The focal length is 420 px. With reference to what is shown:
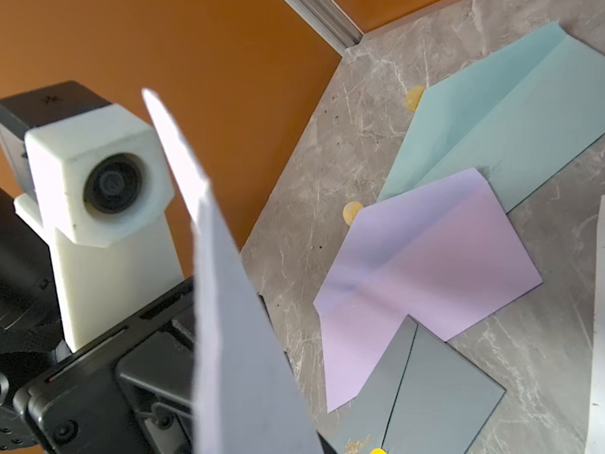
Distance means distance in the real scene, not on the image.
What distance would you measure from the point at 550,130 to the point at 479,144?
6.8 centimetres

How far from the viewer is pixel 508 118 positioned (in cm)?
39.0

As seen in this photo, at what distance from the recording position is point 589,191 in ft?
0.967

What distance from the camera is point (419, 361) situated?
336 millimetres

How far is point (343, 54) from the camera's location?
827mm

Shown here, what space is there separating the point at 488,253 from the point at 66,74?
66.2 centimetres

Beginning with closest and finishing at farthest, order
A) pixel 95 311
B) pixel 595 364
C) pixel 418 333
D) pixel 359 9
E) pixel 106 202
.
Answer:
pixel 106 202 → pixel 95 311 → pixel 595 364 → pixel 418 333 → pixel 359 9

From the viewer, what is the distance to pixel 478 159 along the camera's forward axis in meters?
0.395

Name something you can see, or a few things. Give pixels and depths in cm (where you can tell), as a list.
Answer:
- teal envelope (522, 105): 38.5 cm
- purple envelope (423, 267): 38.3 cm
- grey envelope (429, 416): 30.3 cm
- paper (243, 385)

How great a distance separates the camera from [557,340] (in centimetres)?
26.0

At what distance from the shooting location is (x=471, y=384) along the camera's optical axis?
0.289 meters

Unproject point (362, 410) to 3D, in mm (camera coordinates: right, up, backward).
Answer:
(54, -152, -357)

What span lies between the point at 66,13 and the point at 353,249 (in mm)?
564

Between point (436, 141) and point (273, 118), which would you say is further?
point (273, 118)

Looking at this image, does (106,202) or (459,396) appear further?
(459,396)

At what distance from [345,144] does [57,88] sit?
1.716 feet

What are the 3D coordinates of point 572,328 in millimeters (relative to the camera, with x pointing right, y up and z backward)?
(171, -60, -256)

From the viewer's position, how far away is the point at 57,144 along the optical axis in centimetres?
12.2
